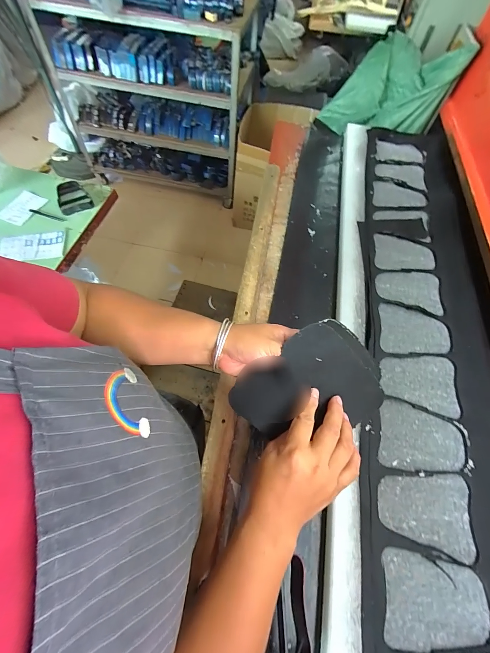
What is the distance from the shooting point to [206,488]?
0.405m

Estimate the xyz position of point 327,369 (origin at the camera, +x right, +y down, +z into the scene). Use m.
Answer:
(0.099, 0.052, 0.344)

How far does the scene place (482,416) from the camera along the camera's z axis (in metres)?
0.487

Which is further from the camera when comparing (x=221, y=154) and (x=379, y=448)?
(x=221, y=154)

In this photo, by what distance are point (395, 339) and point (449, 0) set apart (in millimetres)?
1405

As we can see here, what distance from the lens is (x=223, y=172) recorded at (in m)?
2.026

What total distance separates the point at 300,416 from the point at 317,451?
3.8 centimetres

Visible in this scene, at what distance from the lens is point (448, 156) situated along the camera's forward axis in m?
0.837

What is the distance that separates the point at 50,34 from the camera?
1348mm

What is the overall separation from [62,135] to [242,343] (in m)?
2.405

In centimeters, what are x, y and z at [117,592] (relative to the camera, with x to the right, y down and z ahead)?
(-8.3, 17.4, 18.8)

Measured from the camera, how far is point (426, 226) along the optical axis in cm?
72.4

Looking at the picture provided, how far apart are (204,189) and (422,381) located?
78.05 inches

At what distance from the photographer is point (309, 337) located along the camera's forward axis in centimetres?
34.0

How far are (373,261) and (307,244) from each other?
16.1 centimetres

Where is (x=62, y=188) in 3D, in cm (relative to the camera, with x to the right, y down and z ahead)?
(-65.5, -49.5, 103.3)

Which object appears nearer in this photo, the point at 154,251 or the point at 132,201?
the point at 154,251

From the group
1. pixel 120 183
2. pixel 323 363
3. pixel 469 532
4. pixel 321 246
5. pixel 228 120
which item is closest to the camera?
pixel 323 363

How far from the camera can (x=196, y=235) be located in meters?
2.248

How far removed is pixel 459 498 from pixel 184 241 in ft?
7.269

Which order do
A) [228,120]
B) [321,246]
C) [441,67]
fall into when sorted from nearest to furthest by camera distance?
1. [321,246]
2. [441,67]
3. [228,120]

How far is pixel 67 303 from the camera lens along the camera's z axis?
298 millimetres

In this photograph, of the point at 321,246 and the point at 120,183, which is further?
the point at 120,183
